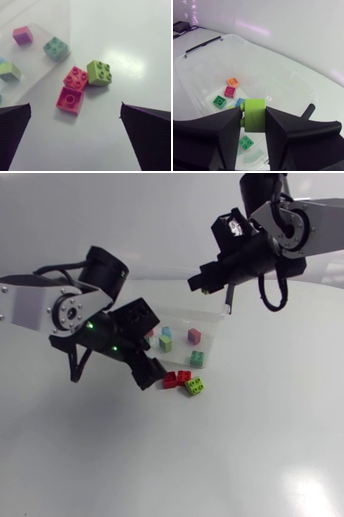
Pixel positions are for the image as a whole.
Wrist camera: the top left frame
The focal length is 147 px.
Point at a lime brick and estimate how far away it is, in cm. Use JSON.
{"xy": [99, 72], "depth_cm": 20.7}
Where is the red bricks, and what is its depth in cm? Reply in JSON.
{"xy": [70, 99], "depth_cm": 21.3}
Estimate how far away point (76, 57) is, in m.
0.27
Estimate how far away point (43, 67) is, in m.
0.24
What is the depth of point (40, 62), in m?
0.23
